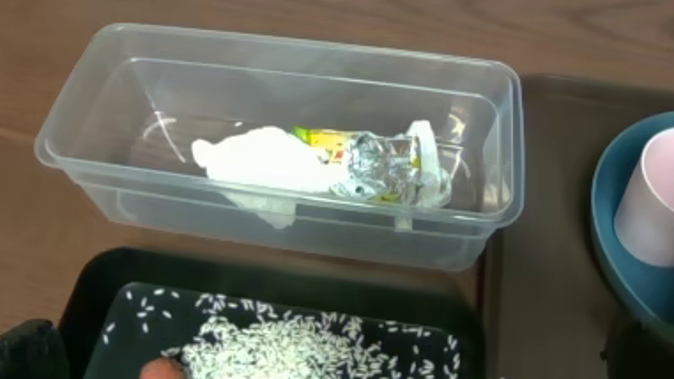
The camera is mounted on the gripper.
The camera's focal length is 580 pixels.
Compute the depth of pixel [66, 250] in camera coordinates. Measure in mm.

442 millimetres.

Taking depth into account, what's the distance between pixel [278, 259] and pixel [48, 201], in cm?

19.7 centimetres.

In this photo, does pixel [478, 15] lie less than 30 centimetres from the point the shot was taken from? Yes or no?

No.

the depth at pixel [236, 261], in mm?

435 millimetres.

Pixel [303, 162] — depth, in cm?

43.7 centimetres.

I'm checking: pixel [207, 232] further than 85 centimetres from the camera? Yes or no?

No.

